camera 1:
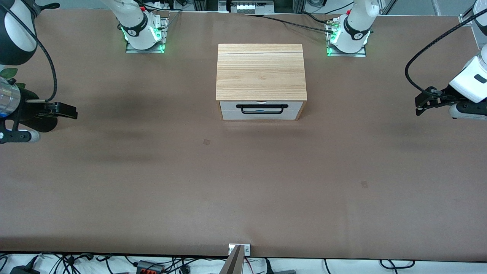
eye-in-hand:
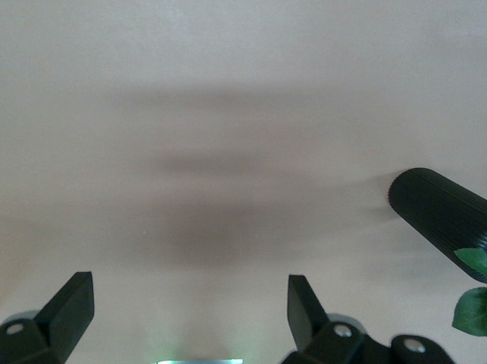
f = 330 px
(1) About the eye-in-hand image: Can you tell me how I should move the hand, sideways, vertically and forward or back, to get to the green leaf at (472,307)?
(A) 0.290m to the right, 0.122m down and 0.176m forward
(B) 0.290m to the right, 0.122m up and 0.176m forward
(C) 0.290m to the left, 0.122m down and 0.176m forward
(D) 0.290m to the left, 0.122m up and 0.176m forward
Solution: A
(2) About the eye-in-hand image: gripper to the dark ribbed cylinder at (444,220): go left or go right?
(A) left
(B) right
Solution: B
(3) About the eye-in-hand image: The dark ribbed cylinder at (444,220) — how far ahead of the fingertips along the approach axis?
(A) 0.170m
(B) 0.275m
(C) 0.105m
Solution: B
